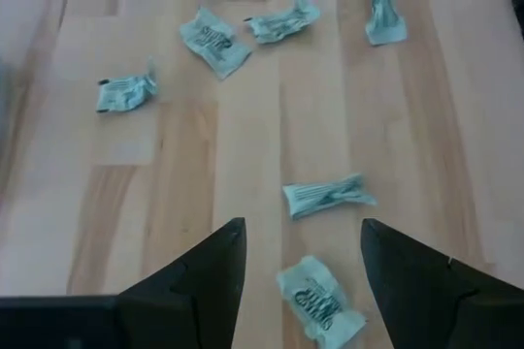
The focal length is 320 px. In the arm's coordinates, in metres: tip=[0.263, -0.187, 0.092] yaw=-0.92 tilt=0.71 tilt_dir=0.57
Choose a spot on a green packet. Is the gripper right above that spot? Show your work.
Green packet: pixel (313, 295)
Going straight down, the gripper lands at: (284, 259)
Error right in the image: about 0.016 m
Error up in the image: about -0.021 m
Image right, in the arm's axes = (cos(yaw), sin(yaw)) = (cos(-0.92), sin(-0.92)) = (0.606, -0.796)
Image up, in the arm's axes = (-sin(yaw), cos(yaw)) = (0.796, 0.606)
Move = error right * image right + error up * image up = 0.016 * (0.606, -0.796) + (-0.021) * (0.796, 0.606) = (-0.007, -0.025) m
New position = tip + move = (0.263, -0.187) + (-0.007, -0.025) = (0.256, -0.212) m
Distance to move = sqrt((-0.007)^2 + (-0.025)^2) = 0.026 m
Lined up (within 0.02 m)? 0.026 >= 0.02, so no
